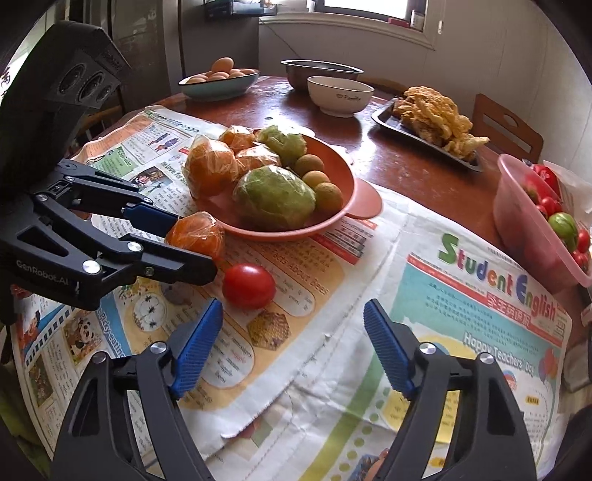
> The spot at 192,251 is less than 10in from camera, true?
yes
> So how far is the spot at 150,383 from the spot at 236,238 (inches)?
4.9
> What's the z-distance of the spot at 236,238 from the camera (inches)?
6.5
